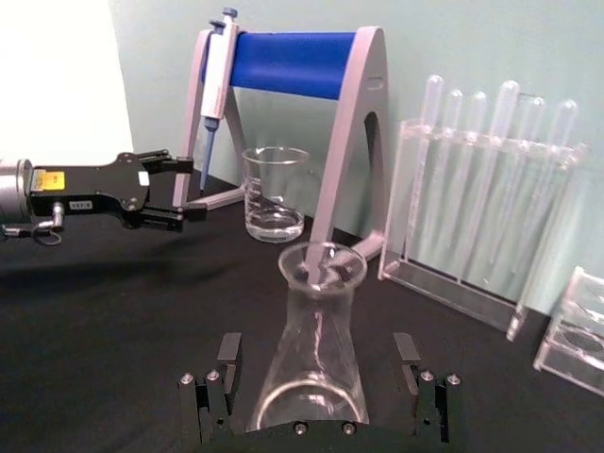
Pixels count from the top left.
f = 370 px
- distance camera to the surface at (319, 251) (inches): 8.2
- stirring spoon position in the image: not found
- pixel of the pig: not found
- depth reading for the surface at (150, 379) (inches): 11.7
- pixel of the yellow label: (49, 176)
